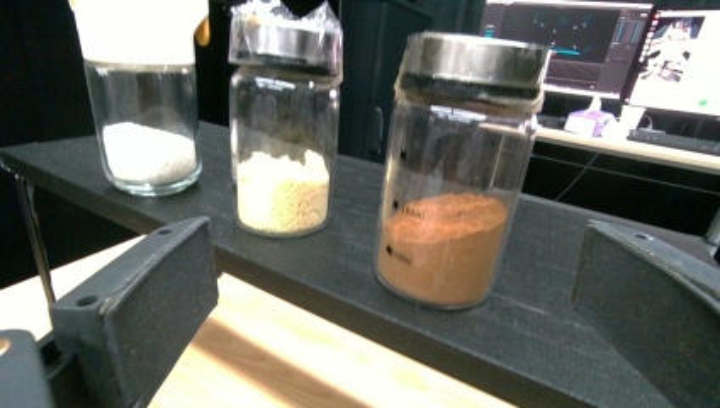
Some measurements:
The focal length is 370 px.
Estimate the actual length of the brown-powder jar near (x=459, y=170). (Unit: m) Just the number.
0.104

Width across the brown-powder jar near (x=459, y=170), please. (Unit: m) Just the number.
0.056

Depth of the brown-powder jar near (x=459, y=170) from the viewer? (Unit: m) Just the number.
0.136

